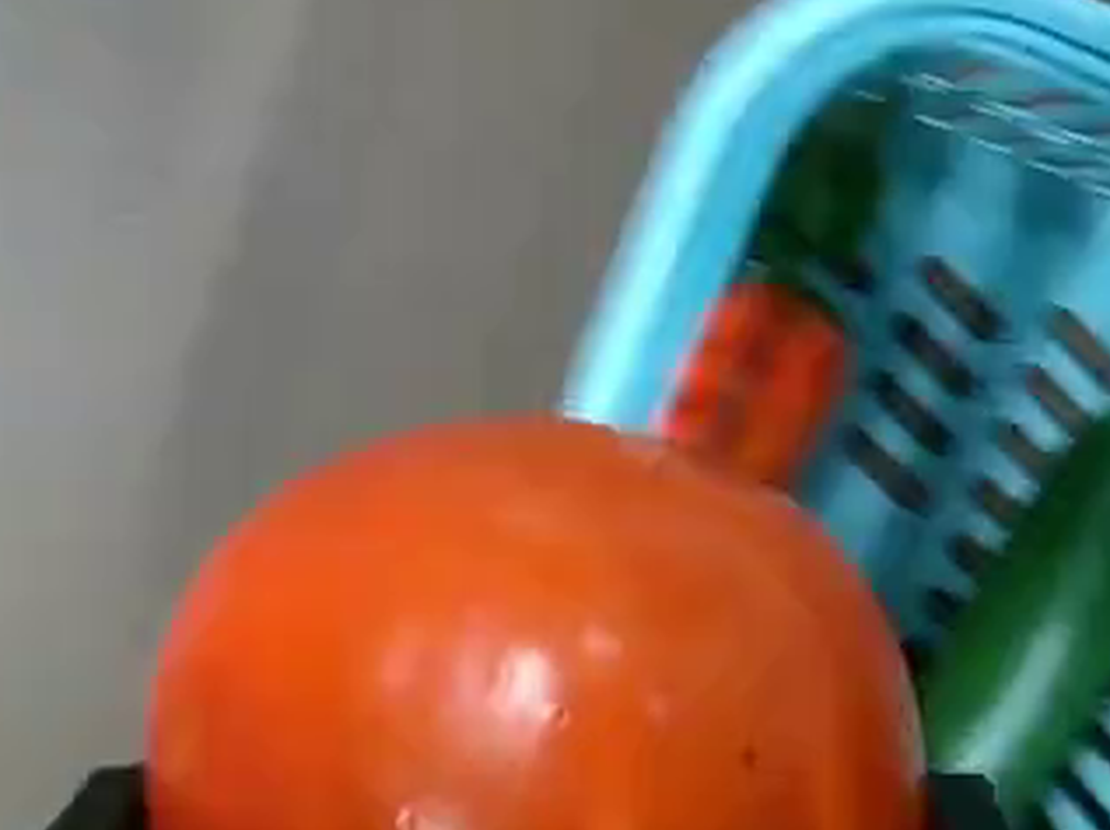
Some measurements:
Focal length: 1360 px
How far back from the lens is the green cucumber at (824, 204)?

About 14.4 in.

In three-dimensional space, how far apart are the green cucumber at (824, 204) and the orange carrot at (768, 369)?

Best guess: 1.9 in.

